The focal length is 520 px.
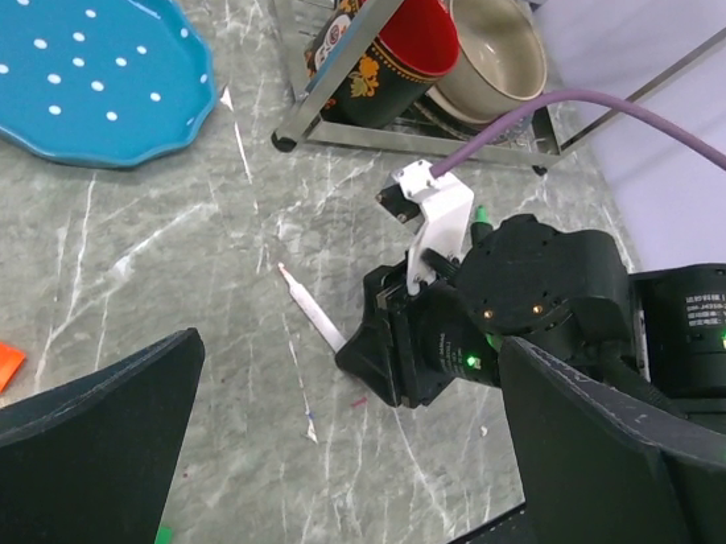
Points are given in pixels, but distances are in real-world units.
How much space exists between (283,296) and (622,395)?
1.129 ft

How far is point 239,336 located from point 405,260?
5.69 inches

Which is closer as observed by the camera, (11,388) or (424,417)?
(11,388)

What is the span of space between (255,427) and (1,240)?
205 mm

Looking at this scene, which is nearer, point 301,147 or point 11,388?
point 11,388

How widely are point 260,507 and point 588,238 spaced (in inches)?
10.89

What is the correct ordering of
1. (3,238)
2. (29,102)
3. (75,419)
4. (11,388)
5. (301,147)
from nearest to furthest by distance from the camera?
(75,419)
(11,388)
(3,238)
(29,102)
(301,147)

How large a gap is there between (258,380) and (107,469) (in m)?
0.292

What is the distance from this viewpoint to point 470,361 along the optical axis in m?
0.305

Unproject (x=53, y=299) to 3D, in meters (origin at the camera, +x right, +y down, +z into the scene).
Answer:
(-0.200, 0.017, 0.333)

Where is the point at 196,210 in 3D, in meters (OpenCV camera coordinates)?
(-0.131, -0.048, 0.410)

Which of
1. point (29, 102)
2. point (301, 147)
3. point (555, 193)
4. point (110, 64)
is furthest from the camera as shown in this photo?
point (555, 193)

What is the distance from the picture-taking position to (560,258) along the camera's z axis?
22.2cm

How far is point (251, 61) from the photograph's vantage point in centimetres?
49.9

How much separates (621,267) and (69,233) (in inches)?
13.41

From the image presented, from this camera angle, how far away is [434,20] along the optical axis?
46.0cm

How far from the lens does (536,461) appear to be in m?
0.114

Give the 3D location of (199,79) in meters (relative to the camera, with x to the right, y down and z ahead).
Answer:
(-0.137, -0.161, 0.438)

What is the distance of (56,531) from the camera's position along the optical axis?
8.2cm

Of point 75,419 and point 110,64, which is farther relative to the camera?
point 110,64

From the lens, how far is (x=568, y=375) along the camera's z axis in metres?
0.109

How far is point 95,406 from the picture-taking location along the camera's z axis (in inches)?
3.68

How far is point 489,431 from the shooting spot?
0.485 meters
